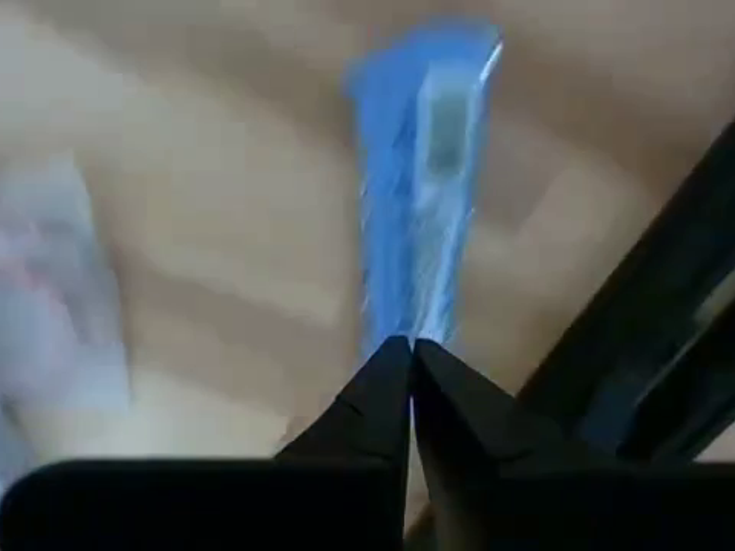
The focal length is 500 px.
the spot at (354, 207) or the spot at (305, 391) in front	the spot at (354, 207)
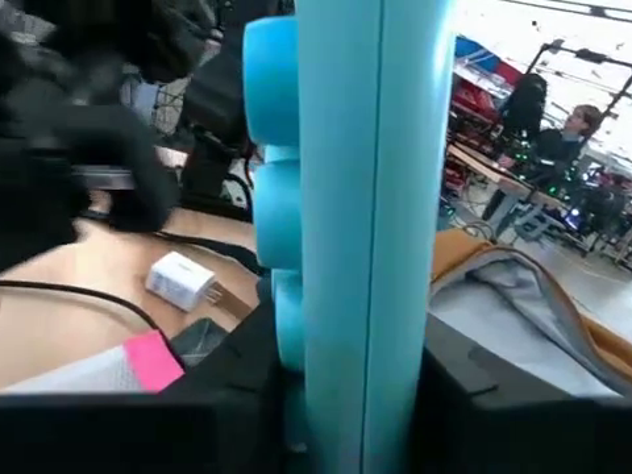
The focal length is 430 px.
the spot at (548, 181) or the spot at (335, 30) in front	the spot at (335, 30)
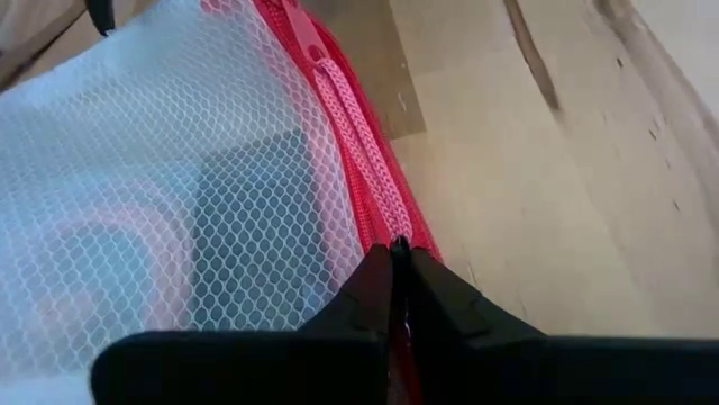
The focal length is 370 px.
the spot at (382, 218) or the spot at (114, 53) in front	the spot at (382, 218)
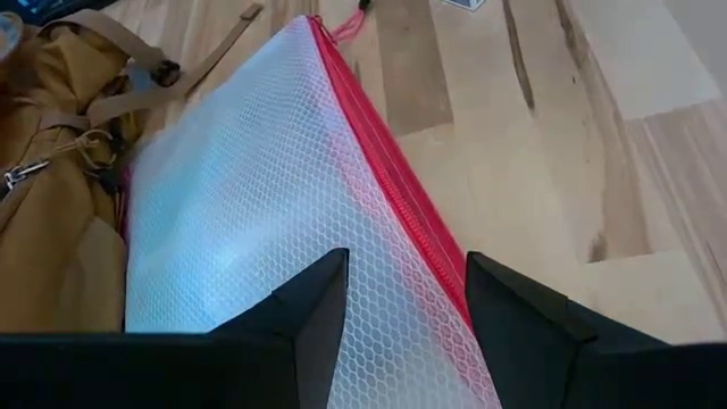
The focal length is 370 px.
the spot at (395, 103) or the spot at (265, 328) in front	the spot at (265, 328)
